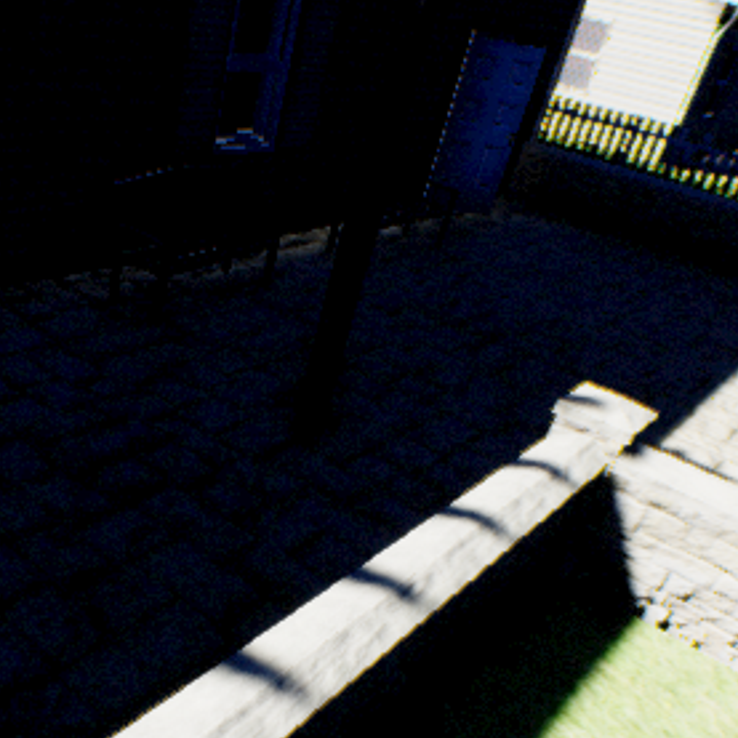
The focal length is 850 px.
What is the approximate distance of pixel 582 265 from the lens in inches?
498

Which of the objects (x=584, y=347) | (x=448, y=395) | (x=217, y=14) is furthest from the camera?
(x=584, y=347)

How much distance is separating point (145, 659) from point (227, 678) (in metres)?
1.22

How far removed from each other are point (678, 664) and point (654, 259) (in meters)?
9.68

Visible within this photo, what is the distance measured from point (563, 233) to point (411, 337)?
629cm

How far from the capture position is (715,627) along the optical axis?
5092 millimetres

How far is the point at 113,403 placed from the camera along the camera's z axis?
19.4 feet

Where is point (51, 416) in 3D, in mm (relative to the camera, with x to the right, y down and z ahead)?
(-2138, 325, 5518)

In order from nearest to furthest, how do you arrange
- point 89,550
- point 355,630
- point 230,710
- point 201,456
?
point 230,710 < point 355,630 < point 89,550 < point 201,456

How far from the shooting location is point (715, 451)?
7812 mm

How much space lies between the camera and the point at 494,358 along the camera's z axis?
8.60 metres

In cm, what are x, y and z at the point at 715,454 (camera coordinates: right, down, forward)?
(280, 81, 776)

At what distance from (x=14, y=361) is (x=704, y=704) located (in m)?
4.99

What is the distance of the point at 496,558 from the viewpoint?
155 inches

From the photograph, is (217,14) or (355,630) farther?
(217,14)

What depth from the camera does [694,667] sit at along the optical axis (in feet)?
16.4

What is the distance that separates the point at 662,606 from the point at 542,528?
1.15 metres

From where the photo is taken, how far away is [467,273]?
36.2 feet

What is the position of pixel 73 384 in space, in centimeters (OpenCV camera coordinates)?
(-215, 12, 600)

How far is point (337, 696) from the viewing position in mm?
2870

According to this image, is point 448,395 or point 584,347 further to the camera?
point 584,347

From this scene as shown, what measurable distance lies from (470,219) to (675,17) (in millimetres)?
11024

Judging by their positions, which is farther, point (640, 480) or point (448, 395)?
point (448, 395)
